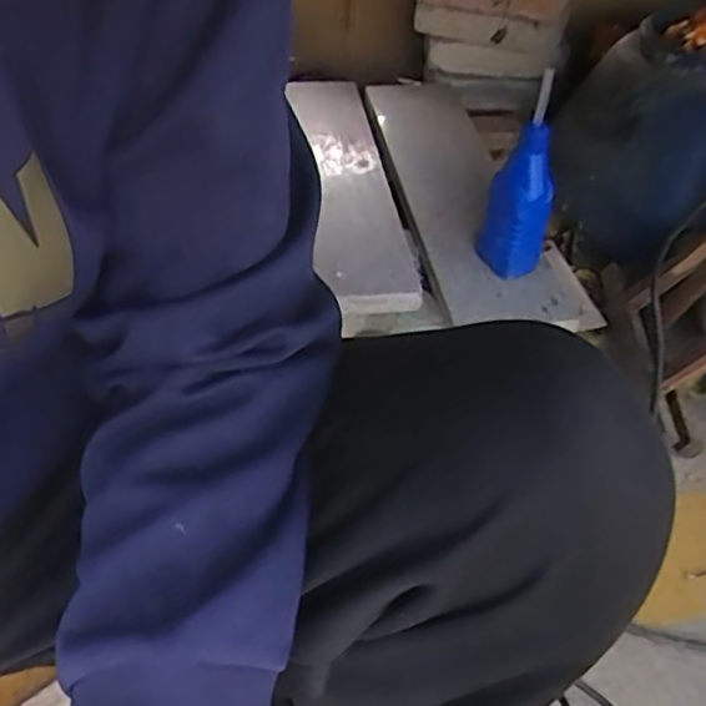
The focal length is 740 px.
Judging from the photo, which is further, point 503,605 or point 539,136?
point 539,136

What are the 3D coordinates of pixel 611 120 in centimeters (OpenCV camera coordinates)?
(34.9, -31.3, 99.6)

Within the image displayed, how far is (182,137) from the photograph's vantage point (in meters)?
0.23

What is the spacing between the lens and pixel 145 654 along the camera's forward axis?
239 millimetres

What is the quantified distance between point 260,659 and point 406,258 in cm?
69.8

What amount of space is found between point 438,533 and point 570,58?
1.00 m

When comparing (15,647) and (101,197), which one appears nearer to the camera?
(101,197)

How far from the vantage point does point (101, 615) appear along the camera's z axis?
258 mm

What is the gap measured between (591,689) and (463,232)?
52.8 centimetres

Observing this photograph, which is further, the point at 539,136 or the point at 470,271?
the point at 470,271

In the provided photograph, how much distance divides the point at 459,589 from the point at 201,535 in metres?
0.09

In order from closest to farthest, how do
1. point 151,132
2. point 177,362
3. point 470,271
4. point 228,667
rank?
point 151,132
point 228,667
point 177,362
point 470,271

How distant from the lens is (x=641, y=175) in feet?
3.01

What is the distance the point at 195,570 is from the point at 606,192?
899mm

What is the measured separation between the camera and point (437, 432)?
27.7cm

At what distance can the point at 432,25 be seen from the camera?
110.1cm

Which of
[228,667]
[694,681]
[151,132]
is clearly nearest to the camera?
[151,132]

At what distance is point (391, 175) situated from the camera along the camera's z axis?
101.5 cm

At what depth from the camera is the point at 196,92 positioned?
0.726 ft

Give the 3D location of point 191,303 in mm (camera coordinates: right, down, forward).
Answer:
(-60, -18, 274)

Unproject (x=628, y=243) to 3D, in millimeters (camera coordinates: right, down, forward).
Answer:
(344, -136, 924)

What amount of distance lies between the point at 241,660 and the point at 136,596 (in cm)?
4.3

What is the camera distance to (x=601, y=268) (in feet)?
3.25
